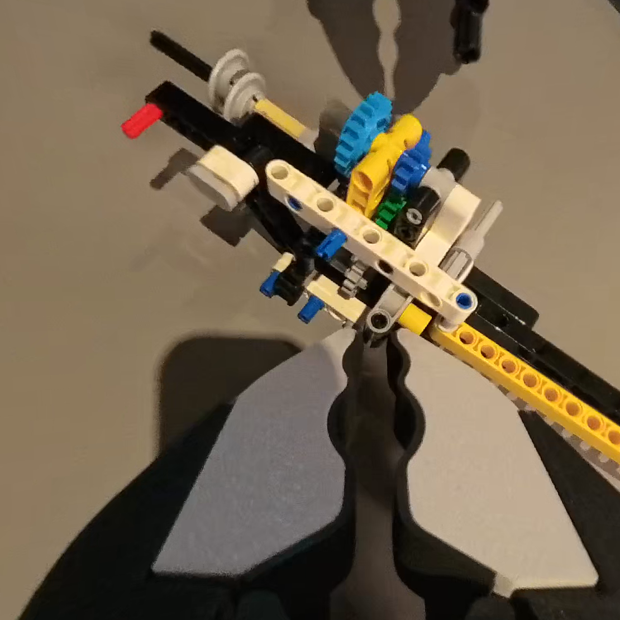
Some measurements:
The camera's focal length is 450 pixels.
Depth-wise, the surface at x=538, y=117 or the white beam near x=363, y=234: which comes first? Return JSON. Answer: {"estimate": "white beam near x=363, y=234"}
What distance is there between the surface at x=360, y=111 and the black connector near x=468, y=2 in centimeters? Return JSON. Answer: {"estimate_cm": 3.7}
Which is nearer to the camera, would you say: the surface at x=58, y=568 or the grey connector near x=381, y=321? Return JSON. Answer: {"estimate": "surface at x=58, y=568"}
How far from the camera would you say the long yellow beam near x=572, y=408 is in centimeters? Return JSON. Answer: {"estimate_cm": 13.0}
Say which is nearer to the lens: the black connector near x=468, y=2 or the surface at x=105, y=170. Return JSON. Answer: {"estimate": "black connector near x=468, y=2"}
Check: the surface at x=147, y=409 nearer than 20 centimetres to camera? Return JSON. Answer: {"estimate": true}
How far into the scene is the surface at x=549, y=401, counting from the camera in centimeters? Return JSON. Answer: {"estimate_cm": 12.8}
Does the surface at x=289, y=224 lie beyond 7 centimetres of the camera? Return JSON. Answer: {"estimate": true}
